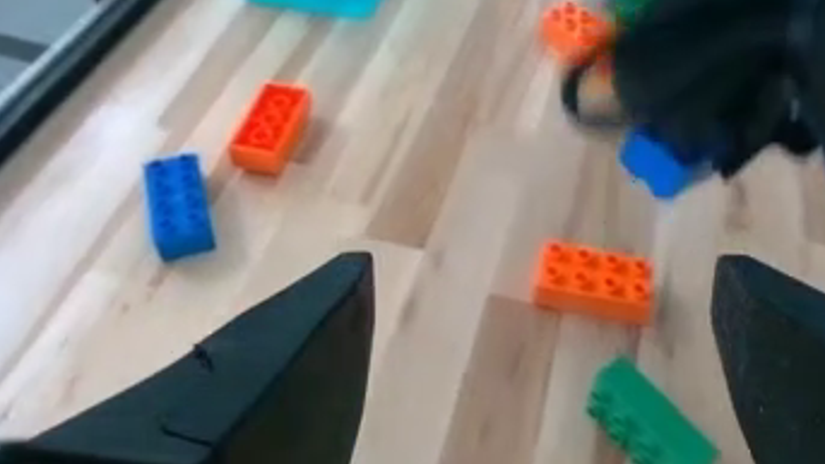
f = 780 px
Between the green block located at (660, 438) and the blue brick located at (174, 174), the end effector is closest to the green block.
Right now, the red-orange block located at (265, 143) is 40.1 centimeters from the gripper tips.
